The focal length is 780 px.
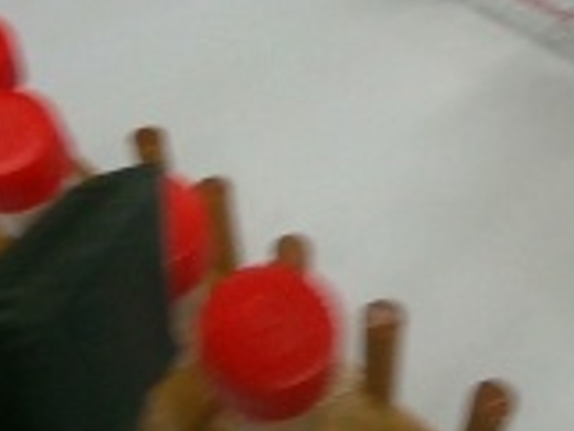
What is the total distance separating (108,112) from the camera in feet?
1.115

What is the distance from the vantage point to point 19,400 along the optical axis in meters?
0.066

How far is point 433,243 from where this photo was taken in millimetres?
282

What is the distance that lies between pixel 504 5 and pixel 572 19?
0.037 m

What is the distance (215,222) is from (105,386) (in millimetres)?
137

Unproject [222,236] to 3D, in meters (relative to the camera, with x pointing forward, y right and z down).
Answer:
(0.218, -0.017, 0.006)

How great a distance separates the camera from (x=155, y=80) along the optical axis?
0.352 meters

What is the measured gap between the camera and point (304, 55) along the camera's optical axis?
1.170 feet

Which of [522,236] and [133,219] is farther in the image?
[522,236]

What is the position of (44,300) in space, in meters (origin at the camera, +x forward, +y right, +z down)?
(0.068, -0.020, 0.007)

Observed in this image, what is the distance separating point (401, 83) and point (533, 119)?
6.0cm

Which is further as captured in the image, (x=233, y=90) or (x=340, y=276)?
(x=233, y=90)

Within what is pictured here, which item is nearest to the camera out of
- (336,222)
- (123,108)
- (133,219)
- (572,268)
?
(133,219)

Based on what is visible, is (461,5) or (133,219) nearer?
(133,219)

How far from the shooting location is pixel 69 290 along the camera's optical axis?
70mm

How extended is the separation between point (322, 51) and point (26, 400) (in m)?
0.308

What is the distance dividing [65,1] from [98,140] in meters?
0.103

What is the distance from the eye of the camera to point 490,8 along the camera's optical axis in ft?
1.199

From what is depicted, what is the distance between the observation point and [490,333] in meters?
0.257

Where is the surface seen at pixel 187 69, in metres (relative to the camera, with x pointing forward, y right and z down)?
(0.355, -0.044, -0.066)

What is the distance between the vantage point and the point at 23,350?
0.065 m

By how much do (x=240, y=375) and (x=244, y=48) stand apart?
0.873 ft

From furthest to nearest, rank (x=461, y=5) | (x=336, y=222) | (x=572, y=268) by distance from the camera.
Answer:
(x=461, y=5) > (x=336, y=222) > (x=572, y=268)
